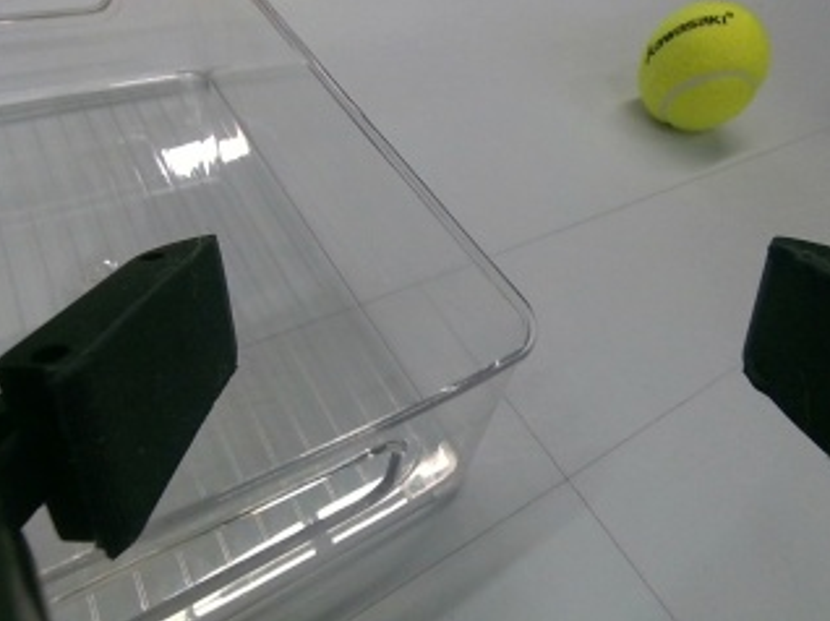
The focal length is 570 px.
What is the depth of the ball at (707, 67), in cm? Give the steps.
True span: about 6.2 cm
Edges: (653, 33), (752, 95)
Span in pixels = sqrt((752 - 653)^2 + (95 - 33)^2) = 117 px
Depth = focal length * true span / span in pixels = 570 * 6.2 / 117 = 30.2 cm
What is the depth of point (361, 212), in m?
0.24
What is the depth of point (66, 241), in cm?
20.6
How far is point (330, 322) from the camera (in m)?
0.20
